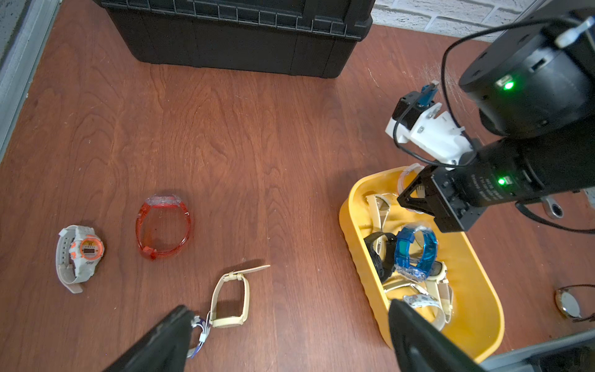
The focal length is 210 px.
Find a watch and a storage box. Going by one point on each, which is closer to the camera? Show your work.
Watch: at (79, 243), depth ≈ 23.7 cm
Storage box: at (288, 36), depth ≈ 34.5 cm
Comparison: 23.7 < 34.5
Closer to the camera: watch
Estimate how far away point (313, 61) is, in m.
0.397
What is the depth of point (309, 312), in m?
0.288
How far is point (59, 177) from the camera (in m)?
0.283
